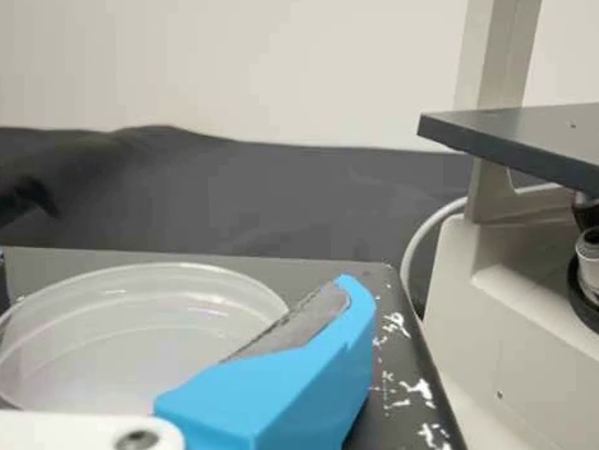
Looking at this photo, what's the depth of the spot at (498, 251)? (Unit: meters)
Roughly 0.383 m from the viewpoint.
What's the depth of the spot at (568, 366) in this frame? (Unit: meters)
I'd estimate 0.295 m.
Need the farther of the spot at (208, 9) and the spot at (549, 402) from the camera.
The spot at (208, 9) sits farther back.
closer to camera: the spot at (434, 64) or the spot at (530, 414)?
The spot at (530, 414) is nearer the lens.
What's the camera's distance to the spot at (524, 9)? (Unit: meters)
0.364 m, roughly.
